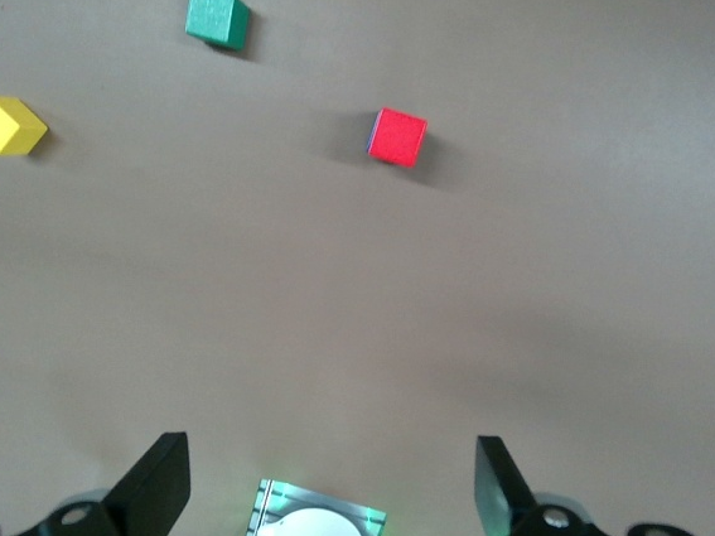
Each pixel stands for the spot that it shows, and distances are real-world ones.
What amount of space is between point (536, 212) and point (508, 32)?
0.211 metres

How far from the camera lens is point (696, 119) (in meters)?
0.554

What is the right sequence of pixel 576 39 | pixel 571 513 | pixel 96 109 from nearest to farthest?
pixel 571 513 < pixel 576 39 < pixel 96 109

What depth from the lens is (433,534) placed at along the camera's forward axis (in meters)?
0.725

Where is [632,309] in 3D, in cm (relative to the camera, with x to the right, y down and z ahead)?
(35.4, 5.3, 61.5)

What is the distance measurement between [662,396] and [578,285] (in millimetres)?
201

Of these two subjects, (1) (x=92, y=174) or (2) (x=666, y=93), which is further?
(1) (x=92, y=174)

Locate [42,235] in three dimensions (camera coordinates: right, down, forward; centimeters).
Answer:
(-41.9, -4.4, 65.5)

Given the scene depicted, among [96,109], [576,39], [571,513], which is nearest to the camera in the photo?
[571,513]

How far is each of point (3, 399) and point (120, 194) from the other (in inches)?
14.66

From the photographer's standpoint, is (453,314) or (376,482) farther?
(376,482)

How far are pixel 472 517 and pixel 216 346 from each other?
17.73 inches

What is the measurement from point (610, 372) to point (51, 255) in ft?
2.516

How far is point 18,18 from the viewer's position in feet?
1.930

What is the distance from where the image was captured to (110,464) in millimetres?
740

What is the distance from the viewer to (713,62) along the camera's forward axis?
1.766ft

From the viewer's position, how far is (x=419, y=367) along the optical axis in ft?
2.163

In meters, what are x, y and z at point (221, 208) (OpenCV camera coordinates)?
(-0.173, -0.076, 0.626)

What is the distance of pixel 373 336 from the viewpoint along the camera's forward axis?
2.142 ft

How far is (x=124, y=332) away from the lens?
2.238 ft

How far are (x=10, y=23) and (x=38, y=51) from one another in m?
0.041

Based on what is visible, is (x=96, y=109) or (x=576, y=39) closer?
(x=576, y=39)

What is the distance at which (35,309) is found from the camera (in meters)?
0.684
